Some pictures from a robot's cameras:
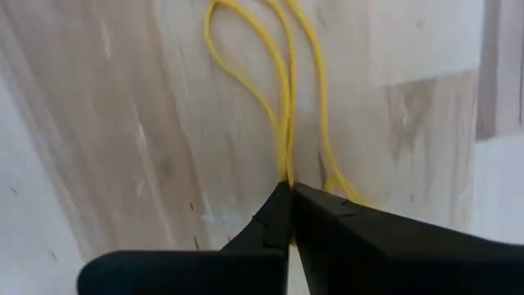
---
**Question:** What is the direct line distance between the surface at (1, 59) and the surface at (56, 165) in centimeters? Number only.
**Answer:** 3.6

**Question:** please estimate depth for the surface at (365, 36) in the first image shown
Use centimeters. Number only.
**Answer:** 9.3

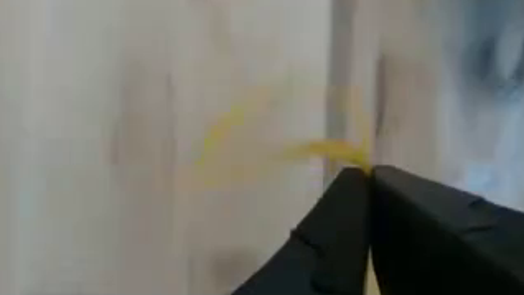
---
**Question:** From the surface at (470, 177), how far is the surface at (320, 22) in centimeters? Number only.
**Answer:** 7.1

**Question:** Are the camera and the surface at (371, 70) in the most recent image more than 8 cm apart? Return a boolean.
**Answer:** True

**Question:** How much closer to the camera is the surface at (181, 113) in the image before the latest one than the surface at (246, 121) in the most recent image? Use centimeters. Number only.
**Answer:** 7.4

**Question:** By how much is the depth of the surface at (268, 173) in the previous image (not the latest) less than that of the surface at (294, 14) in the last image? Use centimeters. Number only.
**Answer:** 6.3

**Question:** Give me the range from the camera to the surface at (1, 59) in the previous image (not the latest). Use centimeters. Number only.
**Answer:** 8.1

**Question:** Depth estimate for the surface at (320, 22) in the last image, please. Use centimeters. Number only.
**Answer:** 16.8

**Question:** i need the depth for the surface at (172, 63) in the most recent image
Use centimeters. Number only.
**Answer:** 16.4

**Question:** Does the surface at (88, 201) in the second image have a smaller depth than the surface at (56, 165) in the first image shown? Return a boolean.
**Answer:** False

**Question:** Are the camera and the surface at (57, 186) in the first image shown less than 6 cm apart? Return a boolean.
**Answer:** False

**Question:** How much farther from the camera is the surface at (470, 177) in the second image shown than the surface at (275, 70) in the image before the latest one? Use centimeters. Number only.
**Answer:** 8.0

